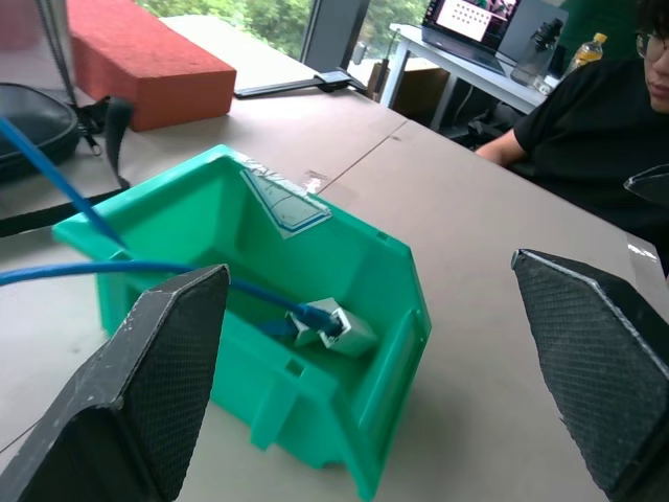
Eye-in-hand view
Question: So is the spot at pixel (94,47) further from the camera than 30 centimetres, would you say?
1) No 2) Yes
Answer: 2

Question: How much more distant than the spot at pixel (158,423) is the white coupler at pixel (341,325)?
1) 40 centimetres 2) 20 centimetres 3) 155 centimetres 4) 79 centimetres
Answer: 2

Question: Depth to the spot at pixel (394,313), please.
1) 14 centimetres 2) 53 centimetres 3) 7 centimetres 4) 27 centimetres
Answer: 4

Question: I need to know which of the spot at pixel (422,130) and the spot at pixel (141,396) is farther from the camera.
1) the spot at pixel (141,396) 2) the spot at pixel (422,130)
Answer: 2

